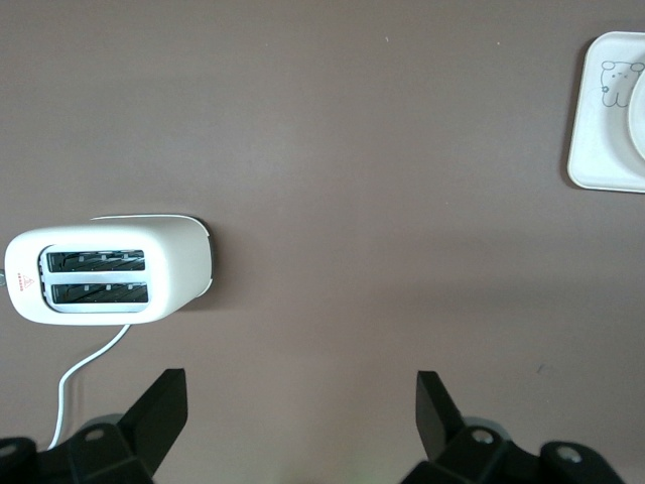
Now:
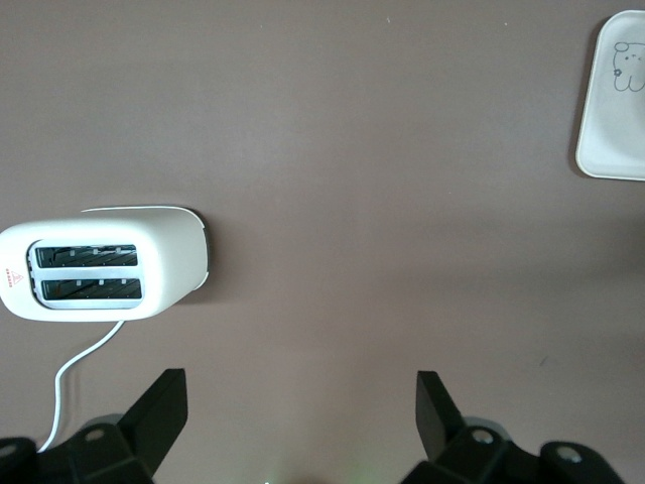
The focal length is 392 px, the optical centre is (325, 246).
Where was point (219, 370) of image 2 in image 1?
[221, 376]
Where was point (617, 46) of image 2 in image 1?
[604, 65]
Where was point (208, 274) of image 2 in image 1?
[212, 281]
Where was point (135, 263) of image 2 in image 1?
[142, 268]
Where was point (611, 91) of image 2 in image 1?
[599, 106]
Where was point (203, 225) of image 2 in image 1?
[207, 233]
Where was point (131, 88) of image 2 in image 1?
[141, 102]
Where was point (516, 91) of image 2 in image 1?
[509, 106]
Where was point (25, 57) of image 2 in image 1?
[41, 73]
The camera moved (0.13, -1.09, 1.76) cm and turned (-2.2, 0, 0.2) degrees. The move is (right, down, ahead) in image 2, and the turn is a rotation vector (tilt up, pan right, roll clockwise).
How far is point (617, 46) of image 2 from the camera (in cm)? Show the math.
Match in image 1: (604, 65)
Lens distortion: small
Corrected for the turn = (604, 65) rotated by (2.2, 0, -0.2) degrees = (609, 45)
Shift in x = 609 - 617 = -8 px, too small to triangulate
Depth by eye ≈ 53.6 cm
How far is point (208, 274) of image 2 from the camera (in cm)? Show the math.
Match in image 1: (212, 281)
Lens distortion: small
Corrected for the turn = (212, 281) rotated by (2.2, 0, -0.2) degrees = (212, 266)
Shift in y = 266 - 274 = -8 px, too small to triangulate
Depth by eye ≈ 63.0 cm
